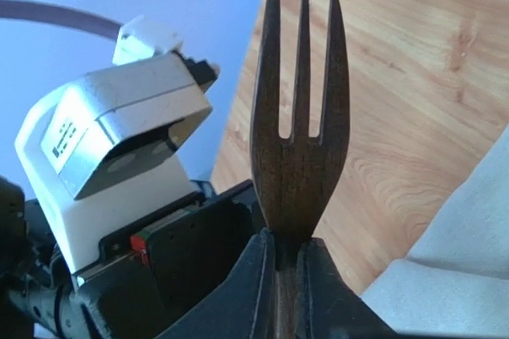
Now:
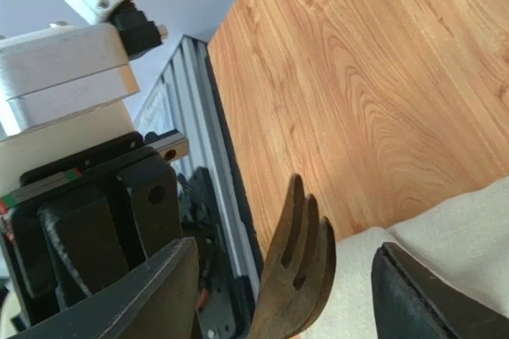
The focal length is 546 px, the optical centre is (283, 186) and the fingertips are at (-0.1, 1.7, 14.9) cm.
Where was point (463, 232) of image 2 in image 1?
[467, 223]
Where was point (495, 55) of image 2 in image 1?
[443, 71]
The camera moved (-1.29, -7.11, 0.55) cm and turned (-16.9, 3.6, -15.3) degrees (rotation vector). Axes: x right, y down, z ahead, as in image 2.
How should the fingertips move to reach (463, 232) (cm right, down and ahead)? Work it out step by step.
Same point in image 1: (467, 223)
Lens distortion: small
Without the rotation = (467, 223) rotated by (16.9, -3.6, 15.3) degrees = (437, 106)
Parallax in y = 106 - 232 = -126 px
Pixels from centre = 106 - 186 = -80 px
Depth = (focal length · move down - pixels from centre · move ahead) / parallax = (546 · (-7.11) - (-80) · 0.55) / (-126) = (-3882.06 - (-44)) / (-126) = -3838.06 / (-126) = 30.5 cm
Right of the camera = (x - centre x) · depth / focal length = (463 - 283) · 30.5 / 546 = 10.1 cm
Down from the camera = (y - centre y) · depth / focal length = (232 - 186) · 30.5 / 546 = 2.6 cm
From the fingertips = (right, down, depth) - fingertips = (10.1, 2.6, 30.5) - (-0.1, 1.7, 14.9) = (10.2, 0.9, 15.6) cm
Between the fingers? no
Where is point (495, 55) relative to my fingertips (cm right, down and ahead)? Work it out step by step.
Same point in image 1: (443, 71)
Lens distortion: small
Without the rotation = (443, 71) rotated by (16.9, -3.6, 15.3) degrees = (470, -59)
Parallax in y = -59 - 55 = -114 px
Pixels from centre = -59 - 186 = -245 px
Depth = (focal length · move down - pixels from centre · move ahead) / parallax = (546 · (-7.11) - (-245) · 0.55) / (-114) = (-3882.06 - (-134.75)) / (-114) = -3747.31 / (-114) = 32.9 cm
Right of the camera = (x - centre x) · depth / focal length = (495 - 283) · 32.9 / 546 = 12.8 cm
Down from the camera = (y - centre y) · depth / focal length = (55 - 186) · 32.9 / 546 = -7.9 cm
From the fingertips = (right, down, depth) - fingertips = (12.8, -7.9, 32.9) - (-0.1, 1.7, 14.9) = (12.9, -9.6, 18.0) cm
Between the fingers? no
